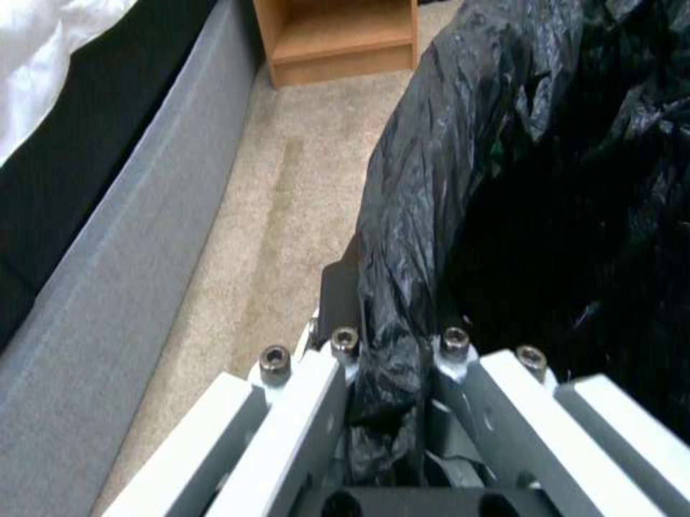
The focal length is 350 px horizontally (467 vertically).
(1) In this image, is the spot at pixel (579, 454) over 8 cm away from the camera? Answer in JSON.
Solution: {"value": false}
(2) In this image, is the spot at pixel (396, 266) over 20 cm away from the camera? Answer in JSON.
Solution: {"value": false}
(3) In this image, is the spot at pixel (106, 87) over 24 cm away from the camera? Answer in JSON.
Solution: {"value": true}
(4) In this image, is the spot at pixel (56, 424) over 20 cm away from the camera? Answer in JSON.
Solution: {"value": true}
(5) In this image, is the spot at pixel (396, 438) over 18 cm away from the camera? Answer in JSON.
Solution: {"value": false}
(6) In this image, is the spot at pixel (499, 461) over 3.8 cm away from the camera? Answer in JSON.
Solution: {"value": true}
